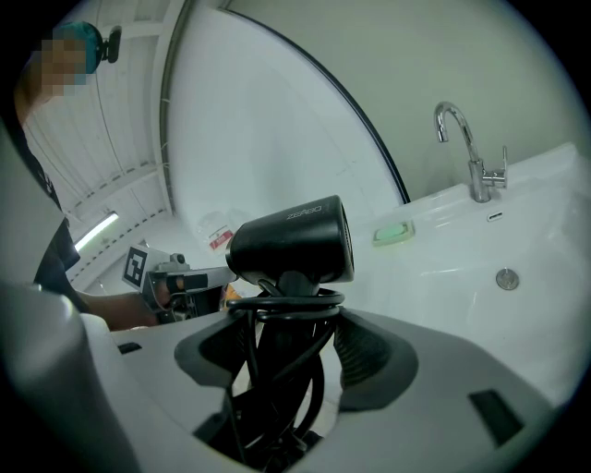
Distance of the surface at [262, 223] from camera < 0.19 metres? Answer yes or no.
yes
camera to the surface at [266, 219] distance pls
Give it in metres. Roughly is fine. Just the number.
0.13
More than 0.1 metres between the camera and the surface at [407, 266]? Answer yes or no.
yes
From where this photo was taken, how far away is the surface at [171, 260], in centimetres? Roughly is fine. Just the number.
20
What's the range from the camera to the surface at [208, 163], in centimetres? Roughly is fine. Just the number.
90
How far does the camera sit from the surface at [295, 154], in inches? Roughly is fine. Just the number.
20
